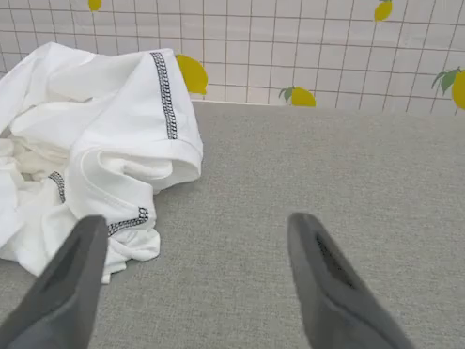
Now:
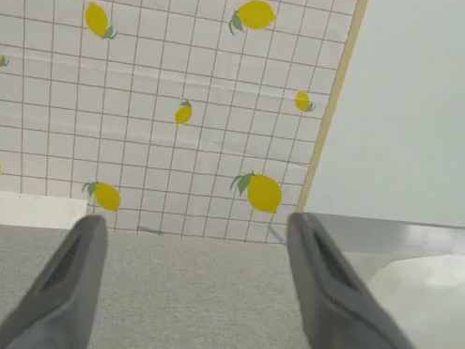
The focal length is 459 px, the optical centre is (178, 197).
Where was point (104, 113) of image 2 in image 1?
[302, 17]
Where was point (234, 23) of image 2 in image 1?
out of view
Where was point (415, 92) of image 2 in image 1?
out of view
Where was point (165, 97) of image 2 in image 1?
out of view
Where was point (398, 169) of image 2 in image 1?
out of view
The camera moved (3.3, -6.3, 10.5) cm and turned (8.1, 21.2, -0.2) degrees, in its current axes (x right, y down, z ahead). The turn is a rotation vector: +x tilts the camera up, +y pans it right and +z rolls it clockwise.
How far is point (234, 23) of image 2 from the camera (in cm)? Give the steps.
In image 1: out of view, so can't triangulate
Estimated depth ≈ 82.9 cm
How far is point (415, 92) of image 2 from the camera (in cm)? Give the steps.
In image 1: out of view, so can't triangulate
Estimated depth ≈ 106.9 cm
